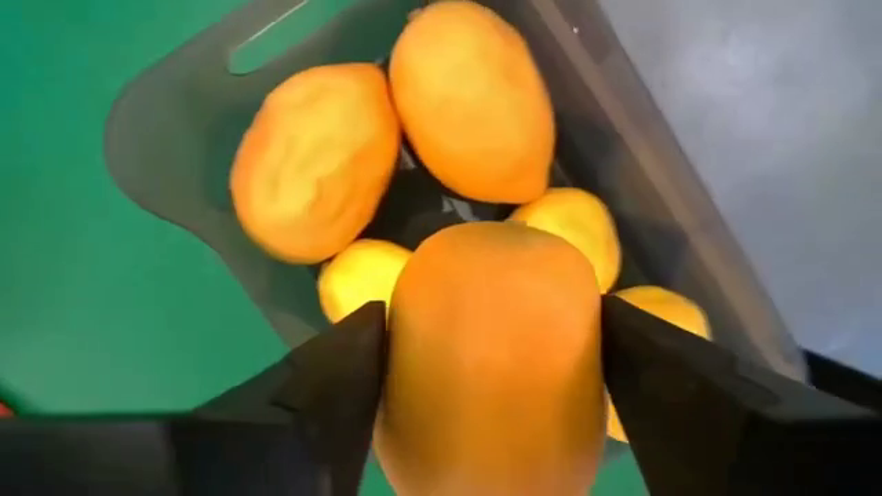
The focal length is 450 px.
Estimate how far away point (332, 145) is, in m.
0.155
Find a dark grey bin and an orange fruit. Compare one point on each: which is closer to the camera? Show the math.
Dark grey bin: pixel (179, 126), depth ≈ 20.8 cm
Orange fruit: pixel (492, 353), depth ≈ 8.2 cm
Comparison: 8.2 < 20.8
Answer: orange fruit
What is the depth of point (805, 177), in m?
0.227
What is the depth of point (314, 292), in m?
0.219
